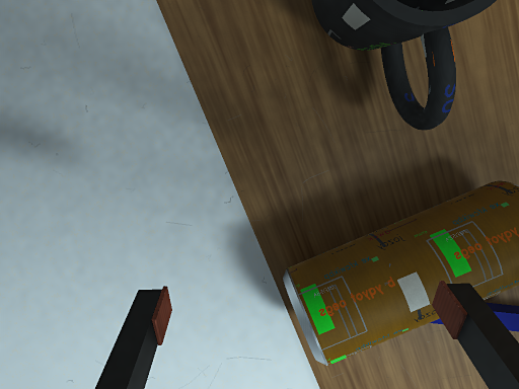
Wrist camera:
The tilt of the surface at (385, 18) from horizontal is 89 deg.
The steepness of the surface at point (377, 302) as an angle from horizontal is 19 deg.
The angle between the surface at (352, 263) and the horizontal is 65 deg.
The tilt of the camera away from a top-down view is 13 deg.
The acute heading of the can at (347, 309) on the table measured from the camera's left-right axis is 22 deg.
